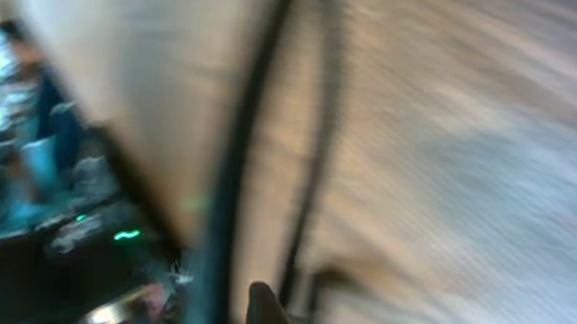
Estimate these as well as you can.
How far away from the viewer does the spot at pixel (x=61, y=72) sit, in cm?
57.3 cm
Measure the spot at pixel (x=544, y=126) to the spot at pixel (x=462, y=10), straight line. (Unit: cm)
3.1 cm
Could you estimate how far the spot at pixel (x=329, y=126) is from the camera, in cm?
16.6 cm
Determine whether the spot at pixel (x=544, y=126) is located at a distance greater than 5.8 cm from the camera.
yes
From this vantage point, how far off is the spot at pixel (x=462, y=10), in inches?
4.3 in
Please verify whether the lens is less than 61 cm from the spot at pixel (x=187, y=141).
yes
